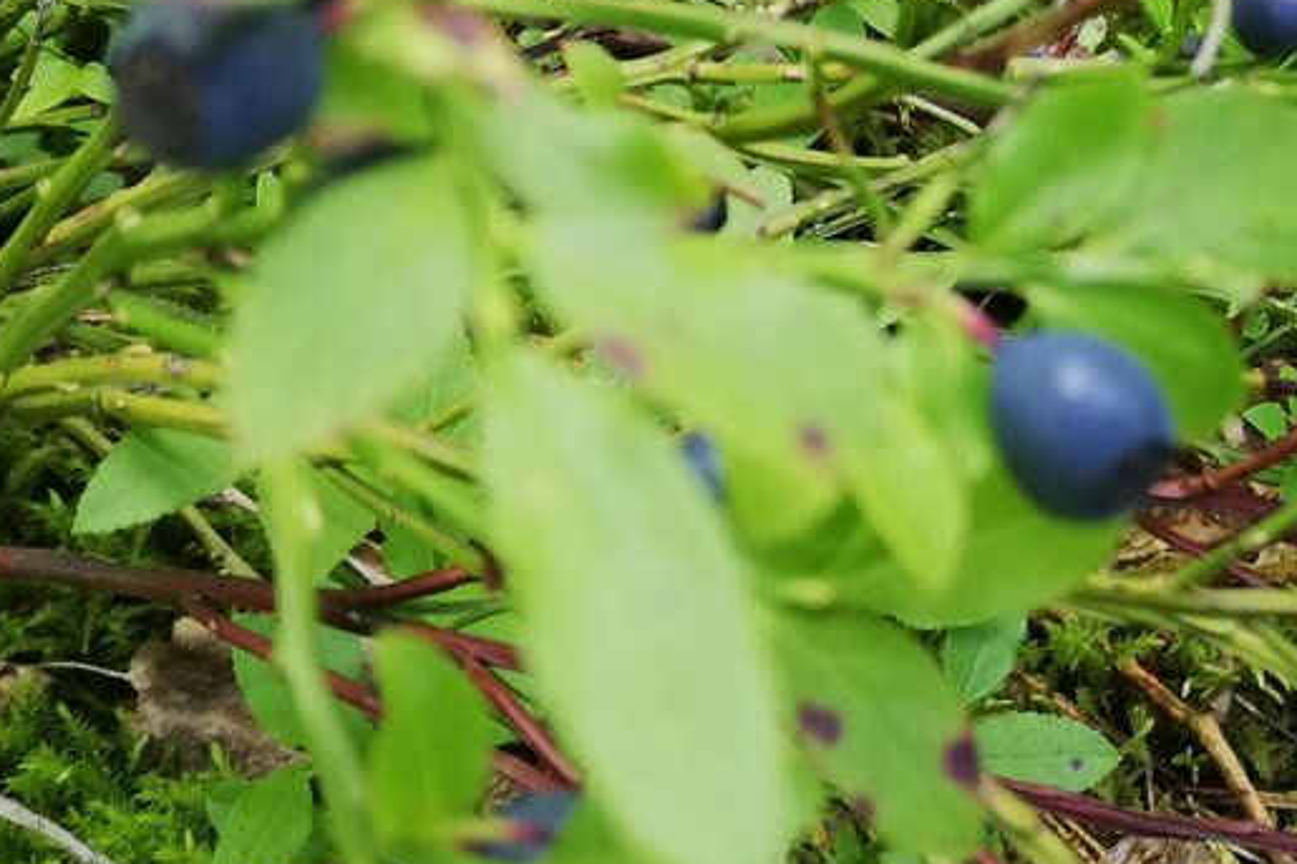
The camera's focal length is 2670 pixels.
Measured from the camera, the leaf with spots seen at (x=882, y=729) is 12cm away.
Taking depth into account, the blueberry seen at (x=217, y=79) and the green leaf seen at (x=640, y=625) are 3cm apart.
